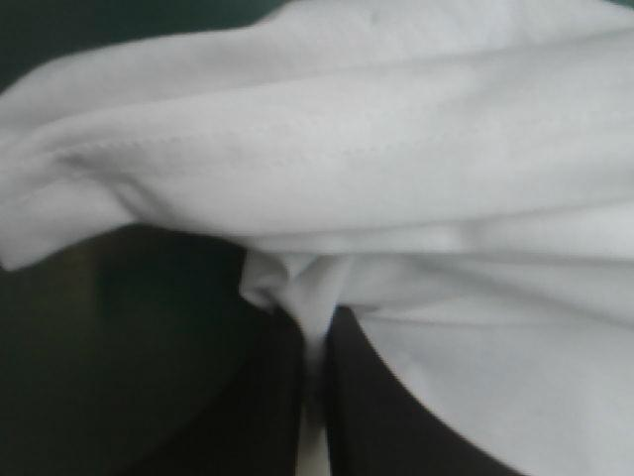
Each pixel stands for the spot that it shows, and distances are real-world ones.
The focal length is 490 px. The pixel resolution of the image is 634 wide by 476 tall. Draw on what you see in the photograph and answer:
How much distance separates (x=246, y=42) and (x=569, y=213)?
7.0 cm

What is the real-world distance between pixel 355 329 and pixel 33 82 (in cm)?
7.9

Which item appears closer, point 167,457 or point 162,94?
point 167,457

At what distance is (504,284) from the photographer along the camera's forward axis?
0.10 metres

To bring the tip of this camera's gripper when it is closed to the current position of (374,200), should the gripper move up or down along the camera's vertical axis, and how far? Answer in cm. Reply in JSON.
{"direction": "up", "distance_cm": 3.4}

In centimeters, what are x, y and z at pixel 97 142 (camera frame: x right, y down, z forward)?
(-4.0, -1.3, 9.1)

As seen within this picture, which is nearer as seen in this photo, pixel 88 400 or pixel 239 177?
pixel 239 177

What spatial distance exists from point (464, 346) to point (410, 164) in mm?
50

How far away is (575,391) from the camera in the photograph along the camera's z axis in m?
0.12

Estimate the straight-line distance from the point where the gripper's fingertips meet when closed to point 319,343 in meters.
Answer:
0.02

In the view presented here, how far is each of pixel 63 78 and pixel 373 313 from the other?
80 millimetres

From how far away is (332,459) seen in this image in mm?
98

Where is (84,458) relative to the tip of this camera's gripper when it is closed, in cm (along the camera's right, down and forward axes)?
(-5.8, 2.9, 0.2)

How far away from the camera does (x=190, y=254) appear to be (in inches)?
4.32

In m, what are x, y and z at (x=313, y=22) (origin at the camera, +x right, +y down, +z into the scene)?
(0.000, -0.035, 0.091)

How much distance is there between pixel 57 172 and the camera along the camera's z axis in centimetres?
9.4

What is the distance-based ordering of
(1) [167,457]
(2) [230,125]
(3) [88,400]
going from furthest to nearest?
1. (3) [88,400]
2. (2) [230,125]
3. (1) [167,457]

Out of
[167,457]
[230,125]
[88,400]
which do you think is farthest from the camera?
[88,400]

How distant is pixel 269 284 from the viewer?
0.352ft

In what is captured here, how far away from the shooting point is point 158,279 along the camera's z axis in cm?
11.1

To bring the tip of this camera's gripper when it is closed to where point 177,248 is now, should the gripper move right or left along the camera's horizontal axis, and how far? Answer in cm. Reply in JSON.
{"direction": "left", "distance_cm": 3.2}

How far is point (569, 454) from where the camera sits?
12.2 centimetres

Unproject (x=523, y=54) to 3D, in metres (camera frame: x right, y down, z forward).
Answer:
(0.041, -0.031, 0.096)

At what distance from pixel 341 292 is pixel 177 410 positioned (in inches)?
2.01

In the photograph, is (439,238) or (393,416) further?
(439,238)

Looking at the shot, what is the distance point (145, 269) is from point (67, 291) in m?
0.02

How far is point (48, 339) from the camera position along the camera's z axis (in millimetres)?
114
